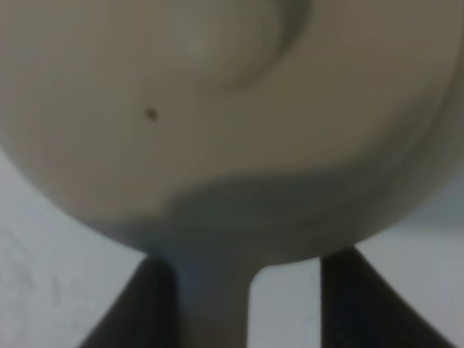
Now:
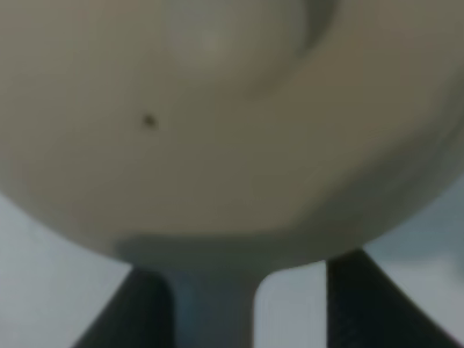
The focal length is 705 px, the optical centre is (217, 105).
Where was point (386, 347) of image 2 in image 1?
on the gripper
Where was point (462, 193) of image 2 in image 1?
out of view
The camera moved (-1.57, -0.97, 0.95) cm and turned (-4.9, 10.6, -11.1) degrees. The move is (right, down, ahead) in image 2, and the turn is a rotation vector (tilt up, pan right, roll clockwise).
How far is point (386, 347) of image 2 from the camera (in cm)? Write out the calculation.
In image 1: it moves with the camera, so can't triangulate
Depth by eye ≈ 8.6 cm
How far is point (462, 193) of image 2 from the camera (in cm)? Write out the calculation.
In image 1: out of view, so can't triangulate
Depth by eye ≈ 15.8 cm
